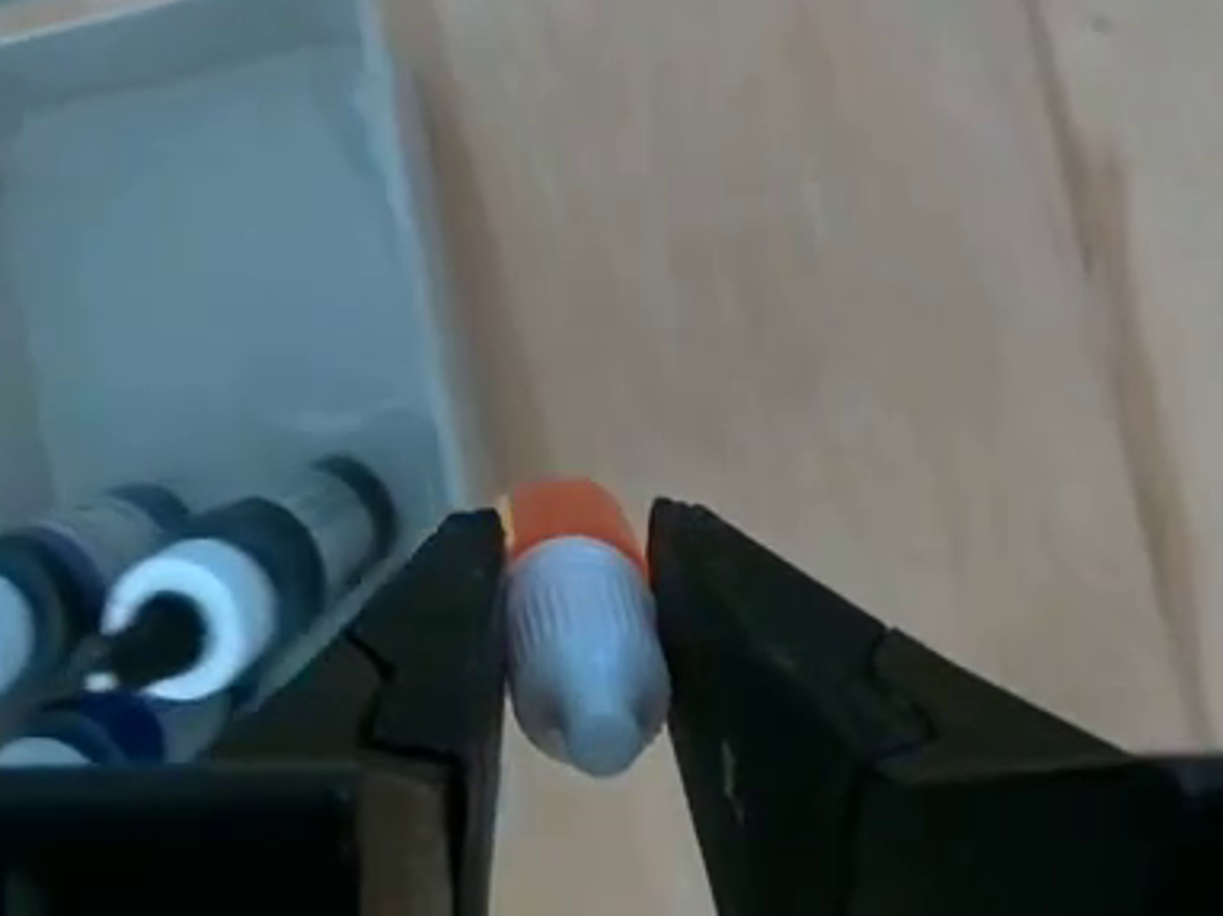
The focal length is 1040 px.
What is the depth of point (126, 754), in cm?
20.6
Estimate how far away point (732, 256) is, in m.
0.26
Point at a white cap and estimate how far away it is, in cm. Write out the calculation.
Pixel: (585, 671)
Edges: (559, 537), (607, 775)
Span in the image = sqrt((607 - 559)^2 + (775 - 537)^2) = 243 px
Physical span ≈ 2.1 cm
Distance from the camera = focal length * physical span / span in the image = 1040 * 2.1 / 243 = 9.0 cm
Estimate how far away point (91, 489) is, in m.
0.29
